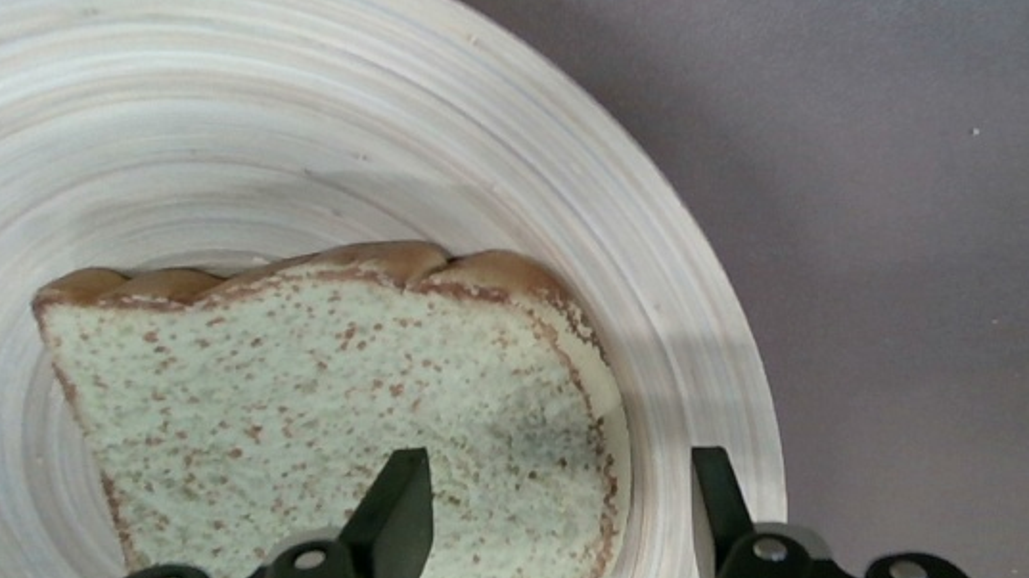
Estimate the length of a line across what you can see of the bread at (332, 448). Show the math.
Real size ≈ 13.0 cm
Endpoints: (102, 469), (623, 422)
Apparent size = √((623 - 102)² + (469 - 422)²) = 523 px
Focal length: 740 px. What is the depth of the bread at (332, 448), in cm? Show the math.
Distance = focal length × real size / apparent size = 740 × 13.0 / 523 = 18.4 cm
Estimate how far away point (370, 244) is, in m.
0.187
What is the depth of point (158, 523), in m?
0.187
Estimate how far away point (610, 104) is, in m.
0.205
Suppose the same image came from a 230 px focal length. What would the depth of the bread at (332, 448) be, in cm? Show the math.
Distance = focal length × real size / apparent size = 230 × 13.0 / 523 = 5.7 cm
